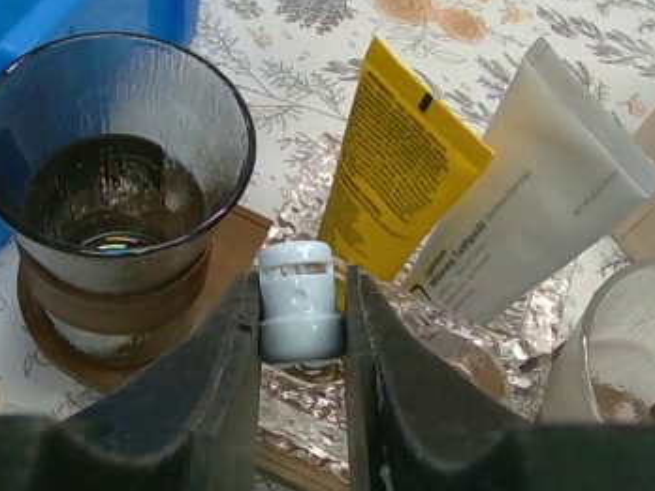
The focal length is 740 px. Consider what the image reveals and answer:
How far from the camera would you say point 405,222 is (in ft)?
0.708

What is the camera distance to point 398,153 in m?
0.206

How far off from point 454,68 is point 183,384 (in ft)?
1.272

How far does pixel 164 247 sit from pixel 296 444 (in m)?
0.079

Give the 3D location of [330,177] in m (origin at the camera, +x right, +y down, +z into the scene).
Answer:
(0.001, -0.024, 0.257)

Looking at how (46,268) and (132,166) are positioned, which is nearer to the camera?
(46,268)

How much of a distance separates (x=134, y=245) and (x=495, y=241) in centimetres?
13.2

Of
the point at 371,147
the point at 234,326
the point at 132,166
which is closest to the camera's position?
the point at 234,326

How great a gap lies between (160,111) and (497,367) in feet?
0.463

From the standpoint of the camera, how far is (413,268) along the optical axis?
0.255m

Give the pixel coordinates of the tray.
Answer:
(249,237)

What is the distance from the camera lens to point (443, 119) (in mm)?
188

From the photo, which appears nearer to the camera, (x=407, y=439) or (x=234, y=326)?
(x=407, y=439)

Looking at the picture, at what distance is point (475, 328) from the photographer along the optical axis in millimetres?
244

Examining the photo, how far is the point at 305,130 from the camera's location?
0.400m

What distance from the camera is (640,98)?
46.6 cm

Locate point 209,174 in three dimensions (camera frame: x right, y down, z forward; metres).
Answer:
(-0.040, -0.025, 0.252)

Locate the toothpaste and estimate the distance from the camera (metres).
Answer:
[401, 175], 0.209 metres

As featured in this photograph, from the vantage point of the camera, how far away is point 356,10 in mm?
453
